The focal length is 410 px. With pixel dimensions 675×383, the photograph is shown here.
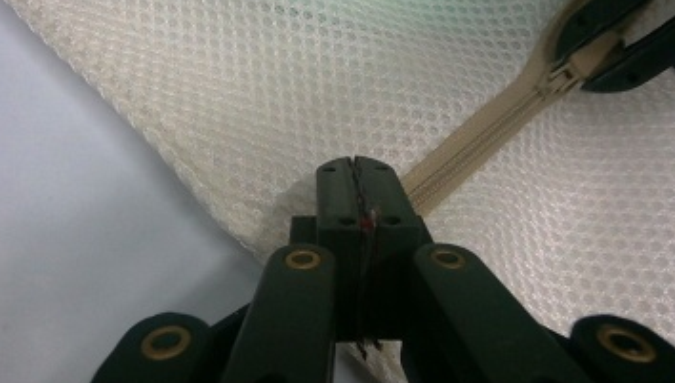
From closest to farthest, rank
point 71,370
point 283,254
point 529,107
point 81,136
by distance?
point 283,254 < point 71,370 < point 81,136 < point 529,107

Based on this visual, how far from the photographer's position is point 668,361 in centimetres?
5.7

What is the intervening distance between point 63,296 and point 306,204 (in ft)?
0.210

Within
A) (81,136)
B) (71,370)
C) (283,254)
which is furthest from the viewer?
(81,136)

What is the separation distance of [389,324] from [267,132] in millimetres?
68

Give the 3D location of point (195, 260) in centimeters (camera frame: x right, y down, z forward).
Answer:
(-3.8, 1.8, 10.7)

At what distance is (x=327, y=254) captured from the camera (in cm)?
7.0

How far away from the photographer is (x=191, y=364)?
0.052 meters

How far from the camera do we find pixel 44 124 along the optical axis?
0.370 feet

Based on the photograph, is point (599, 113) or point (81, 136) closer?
point (81, 136)

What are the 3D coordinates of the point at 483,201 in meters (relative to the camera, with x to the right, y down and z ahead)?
(0.041, 0.003, 0.120)

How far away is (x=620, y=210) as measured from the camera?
0.438ft

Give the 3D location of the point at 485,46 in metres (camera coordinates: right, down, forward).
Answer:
(0.051, -0.051, 0.146)

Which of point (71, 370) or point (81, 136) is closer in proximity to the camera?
point (71, 370)

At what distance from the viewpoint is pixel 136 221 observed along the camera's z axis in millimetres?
108

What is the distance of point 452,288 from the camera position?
0.209 feet

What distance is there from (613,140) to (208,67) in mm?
135

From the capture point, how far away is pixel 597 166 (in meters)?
0.141

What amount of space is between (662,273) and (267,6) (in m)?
0.140

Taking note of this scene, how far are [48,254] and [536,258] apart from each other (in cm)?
12.6

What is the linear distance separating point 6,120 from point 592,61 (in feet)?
0.597

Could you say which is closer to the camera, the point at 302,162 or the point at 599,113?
the point at 302,162

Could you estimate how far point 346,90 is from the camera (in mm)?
130
